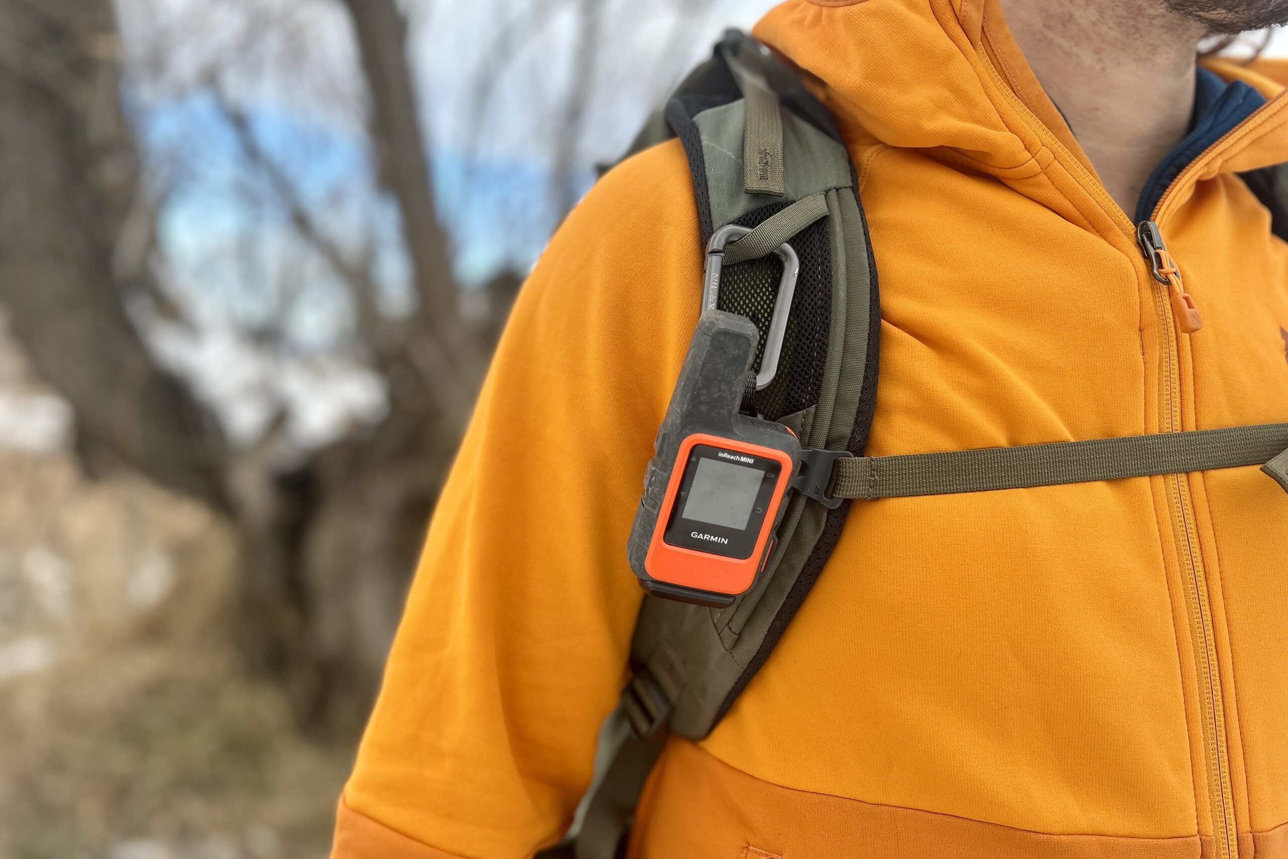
What's the minimum gripper opening that fits around the orange device case at 706,562?
1. 4.8 inches
2. 1.6 inches
3. 2.7 inches
4. 8.3 inches
2.
Give me a length estimate for the protective rubber case at 671,470.
1. 16.6 inches
2. 8.1 inches
3. 1.9 inches
4. 3.9 inches
4.
Please estimate how far the protective rubber case at 671,470 lies from the gray carabiner at 778,300.
1. 2.8 inches
2. 4.4 inches
1.
Compared to 0.62 inches, is the gray carabiner at 778,300 wider?
1. Yes
2. No
1.
Compute the real length of the strap webbing loop at 777,229.
1. 1.7 inches
2. 1.0 inches
1.
